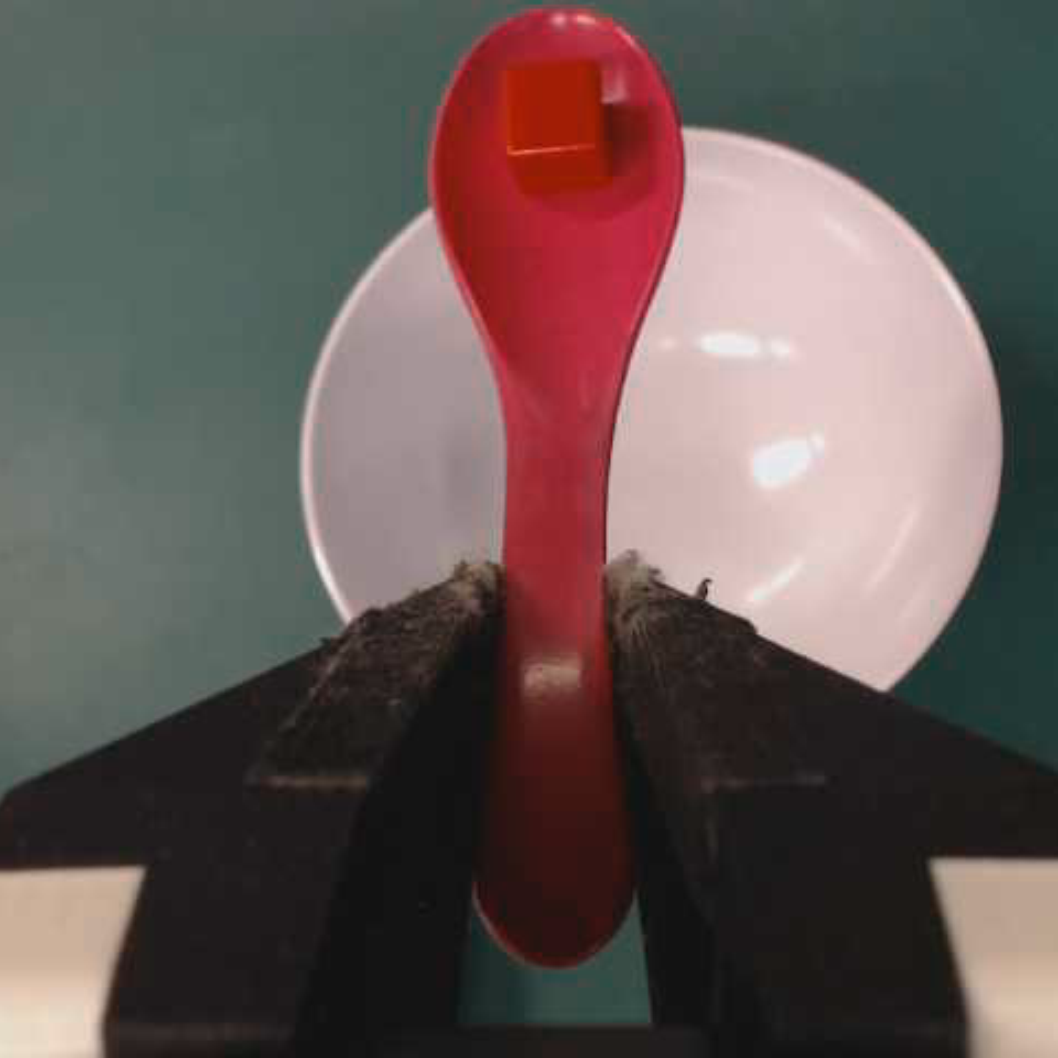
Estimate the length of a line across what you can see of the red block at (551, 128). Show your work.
True size ≈ 1.2 cm
Opposite edges: (503, 133), (608, 124)
Size in pixels = √((608 - 503)² + (133 - 124)²) = 105 px
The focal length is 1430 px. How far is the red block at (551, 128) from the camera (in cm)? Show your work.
Distance = focal length × true size / size in pixels = 1430 × 1.2 / 105 = 16.3 cm
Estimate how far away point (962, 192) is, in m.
0.400
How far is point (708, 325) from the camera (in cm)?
38.1
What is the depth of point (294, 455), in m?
0.401
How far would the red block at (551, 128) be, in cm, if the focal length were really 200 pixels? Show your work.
Distance = focal length × true size / size in pixels = 200 × 1.2 / 105 = 2.3 cm
